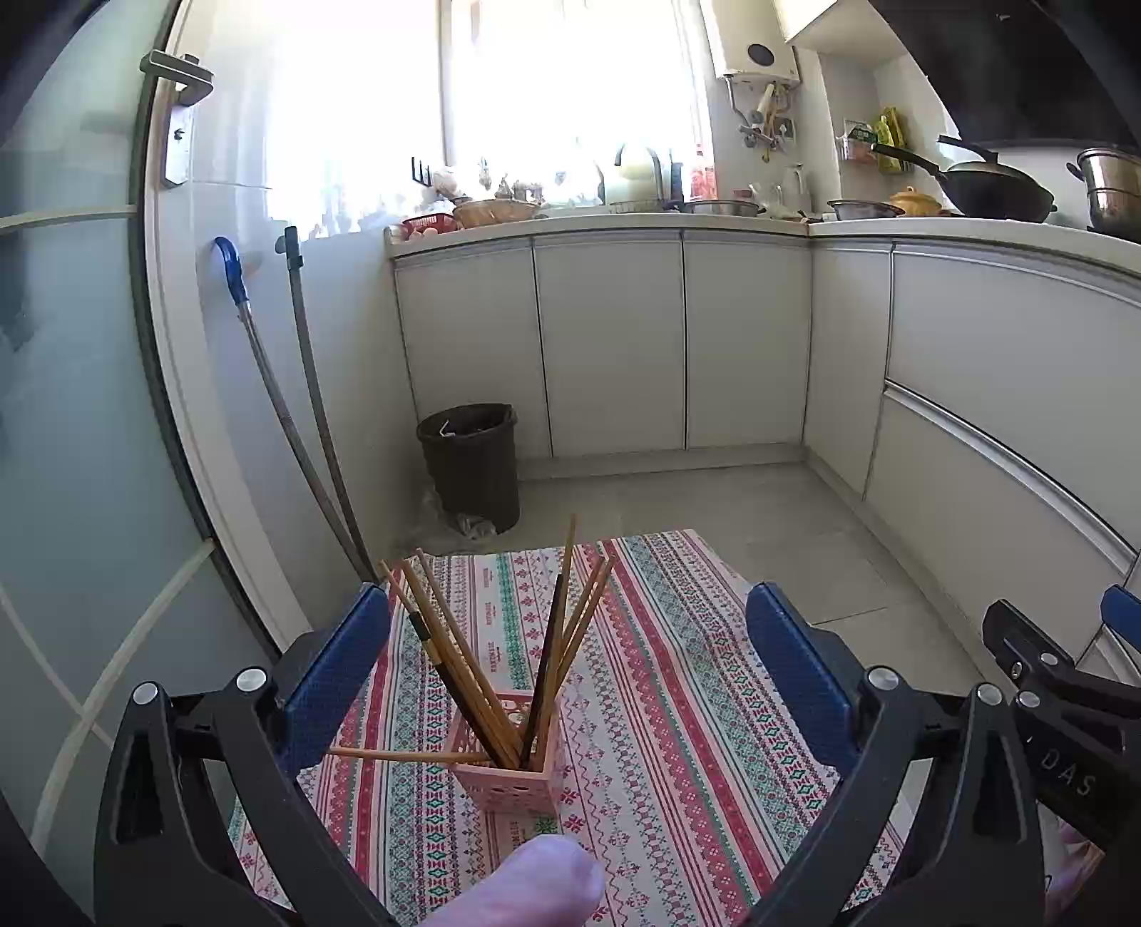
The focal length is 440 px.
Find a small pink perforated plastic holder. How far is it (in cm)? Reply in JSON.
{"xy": [515, 779], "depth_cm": 23.4}
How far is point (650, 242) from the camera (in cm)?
106.1
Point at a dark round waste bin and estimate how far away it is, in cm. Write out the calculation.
Location: (473, 464)
Endpoints: (428, 470), (517, 467)
Apparent span = sqrt((517 - 428)^2 + (470 - 467)^2) = 89 px
True span: about 23.0 cm
Distance from the camera = focal length * true span / apparent span = 440 * 23.0 / 89 = 113.7 cm
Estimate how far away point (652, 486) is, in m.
1.310
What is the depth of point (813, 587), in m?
0.838
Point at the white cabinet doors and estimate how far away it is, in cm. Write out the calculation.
Location: (607, 343)
Endpoints: (542, 348), (684, 340)
Apparent span = sqrt((684 - 542)^2 + (348 - 340)^2) = 142 px
True span: about 39.9 cm
Distance from the camera = focal length * true span / apparent span = 440 * 39.9 / 142 = 123.6 cm
